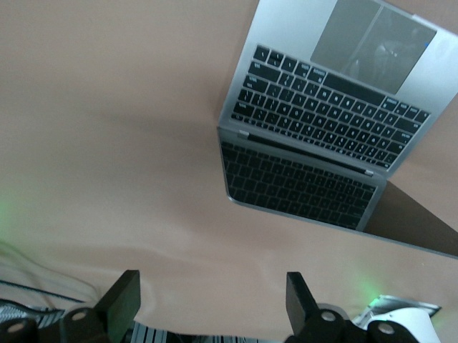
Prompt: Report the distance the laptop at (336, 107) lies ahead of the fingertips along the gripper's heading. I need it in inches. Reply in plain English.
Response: Along where the gripper points, the separation between its tips and the laptop at (336, 107) is 9.3 in.

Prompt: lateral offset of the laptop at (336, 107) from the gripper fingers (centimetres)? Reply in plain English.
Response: Measured sideways from the fingers, the position of the laptop at (336, 107) is 15.7 cm to the right.

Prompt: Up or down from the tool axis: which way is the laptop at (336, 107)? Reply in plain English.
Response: In gripper coordinates, the vertical direction toward the laptop at (336, 107) is up.

